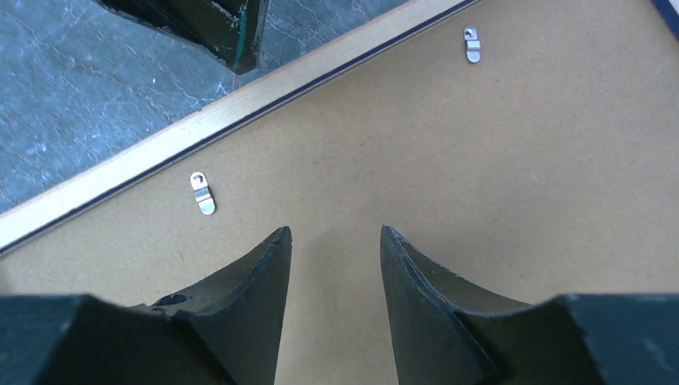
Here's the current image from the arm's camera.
From where the picture was taken, the spot at pixel [202, 104] is about 7.9 inches away.
The straight-line distance between the spot at pixel [45, 119] and the spot at pixel [202, 104] is 3.5 inches.
From the viewpoint of this photo, the spot at pixel [307, 284] is 7.2 inches away.
